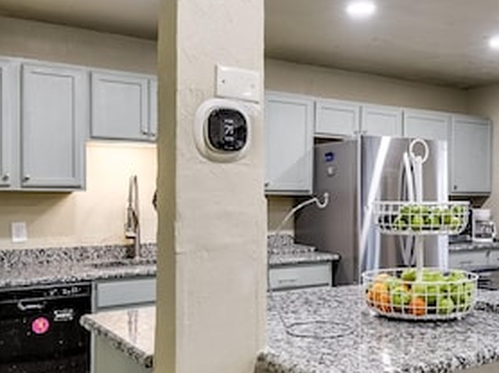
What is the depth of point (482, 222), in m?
5.680
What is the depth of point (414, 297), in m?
1.739
